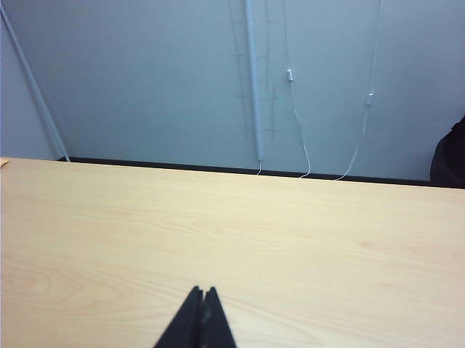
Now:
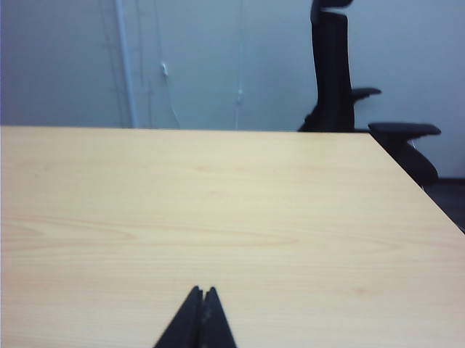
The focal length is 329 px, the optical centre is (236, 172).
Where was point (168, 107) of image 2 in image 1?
[291, 112]
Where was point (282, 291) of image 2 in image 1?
out of view
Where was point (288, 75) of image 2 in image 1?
[430, 74]
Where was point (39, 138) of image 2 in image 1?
[203, 187]
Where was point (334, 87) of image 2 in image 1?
out of view
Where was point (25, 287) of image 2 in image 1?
out of view
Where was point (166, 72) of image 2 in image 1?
[291, 78]
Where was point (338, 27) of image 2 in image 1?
out of view
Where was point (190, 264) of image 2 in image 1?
out of view
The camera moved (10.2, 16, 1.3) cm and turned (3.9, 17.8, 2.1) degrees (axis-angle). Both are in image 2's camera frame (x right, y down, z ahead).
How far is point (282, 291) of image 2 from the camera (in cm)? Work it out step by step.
In image 1: out of view, so can't triangulate
Depth by eye ≈ 32.4 cm
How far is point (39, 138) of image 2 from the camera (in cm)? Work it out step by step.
In image 1: (203, 187)
Lens distortion: small
Corrected for the turn = (203, 187) rotated by (-3.9, -17.8, -2.1) degrees = (93, 215)
Parallax in y = 215 − 138 = 77 px
Pixels from centre = 215 − 172 = 43 px
Depth = (focal length × move down − pixels from centre × move ahead) / parallax = (329 × 16 − 43 × 1.3) / 77 = (5264 − 55.9) / 77 = 5208.1 / 77 = 67.6 cm
